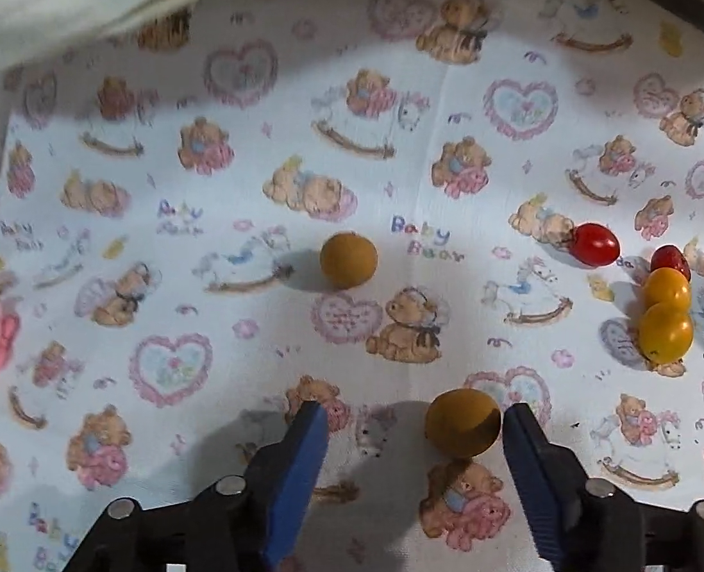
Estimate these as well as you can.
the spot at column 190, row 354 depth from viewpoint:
6 inches
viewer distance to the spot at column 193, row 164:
7 inches
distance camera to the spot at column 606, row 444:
5 inches
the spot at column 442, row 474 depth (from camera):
5 inches
